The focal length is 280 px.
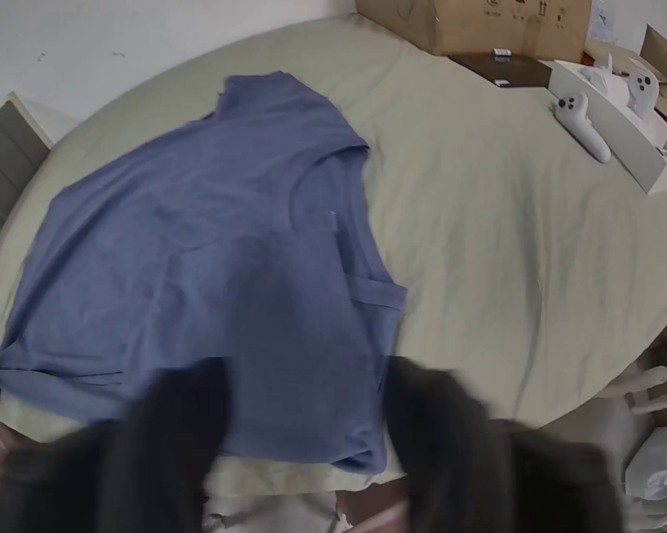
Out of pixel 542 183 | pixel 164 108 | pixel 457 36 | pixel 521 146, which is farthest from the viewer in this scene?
pixel 164 108

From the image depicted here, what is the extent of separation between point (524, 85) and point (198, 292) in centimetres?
59.4

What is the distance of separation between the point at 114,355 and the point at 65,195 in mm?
499

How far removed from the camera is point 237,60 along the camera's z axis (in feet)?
1.894

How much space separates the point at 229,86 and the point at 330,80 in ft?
0.606

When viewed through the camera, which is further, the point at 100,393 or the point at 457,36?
the point at 457,36

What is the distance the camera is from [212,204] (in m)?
0.282

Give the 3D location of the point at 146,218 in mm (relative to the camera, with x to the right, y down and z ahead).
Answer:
(-243, -60, 301)

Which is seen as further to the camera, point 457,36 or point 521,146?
point 457,36

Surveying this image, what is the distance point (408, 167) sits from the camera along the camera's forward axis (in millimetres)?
280

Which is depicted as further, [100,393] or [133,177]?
[133,177]

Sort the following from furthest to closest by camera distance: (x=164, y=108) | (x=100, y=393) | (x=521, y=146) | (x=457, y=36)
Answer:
1. (x=164, y=108)
2. (x=457, y=36)
3. (x=521, y=146)
4. (x=100, y=393)

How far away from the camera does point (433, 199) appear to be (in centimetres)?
25.5

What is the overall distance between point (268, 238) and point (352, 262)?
7.9 centimetres

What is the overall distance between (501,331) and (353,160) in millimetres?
222

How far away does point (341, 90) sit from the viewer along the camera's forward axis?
0.384 m

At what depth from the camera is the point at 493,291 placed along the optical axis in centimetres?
20.4

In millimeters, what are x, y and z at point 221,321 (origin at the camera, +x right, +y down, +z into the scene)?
(-89, 45, 208)

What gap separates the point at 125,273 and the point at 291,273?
209 millimetres

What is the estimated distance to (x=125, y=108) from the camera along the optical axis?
0.604 metres

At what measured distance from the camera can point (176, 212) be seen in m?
0.288

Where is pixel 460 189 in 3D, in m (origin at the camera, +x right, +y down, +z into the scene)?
(0.130, -0.075, 0.256)

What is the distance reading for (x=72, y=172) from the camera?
46.2cm
